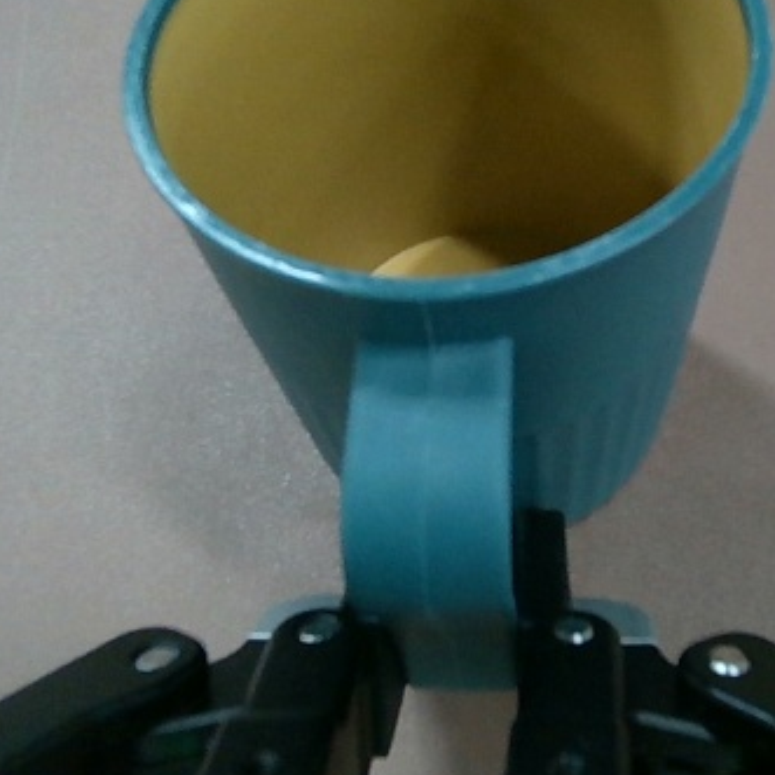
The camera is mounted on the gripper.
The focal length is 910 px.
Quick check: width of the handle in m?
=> 0.017 m.
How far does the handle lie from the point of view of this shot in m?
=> 0.092 m.
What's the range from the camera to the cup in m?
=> 0.095 m.
